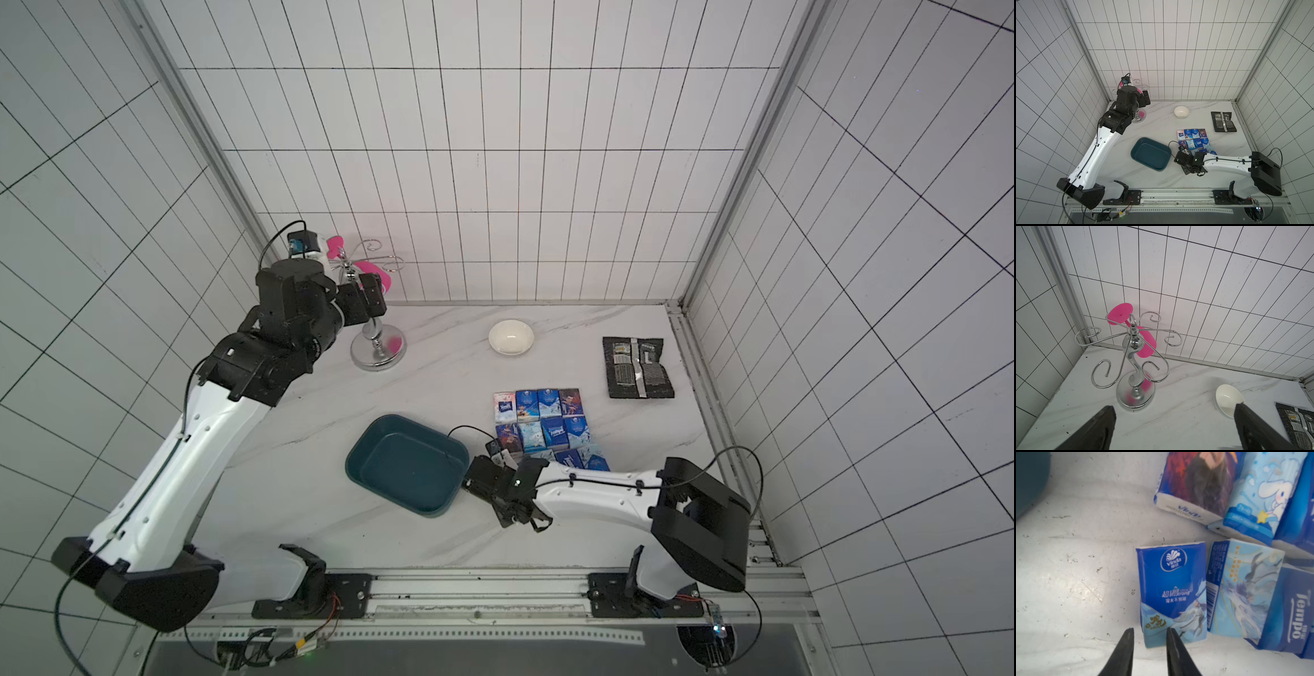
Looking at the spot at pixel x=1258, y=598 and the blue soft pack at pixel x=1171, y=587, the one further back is the spot at pixel x=1258, y=598.
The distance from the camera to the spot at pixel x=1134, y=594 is 4.5 inches.
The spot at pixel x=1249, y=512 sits 4.0 inches from the camera.
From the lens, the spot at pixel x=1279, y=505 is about 4.3 inches away.
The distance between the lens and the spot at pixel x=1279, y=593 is 4.7 inches.
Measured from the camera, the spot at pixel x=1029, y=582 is 3.6 inches away.
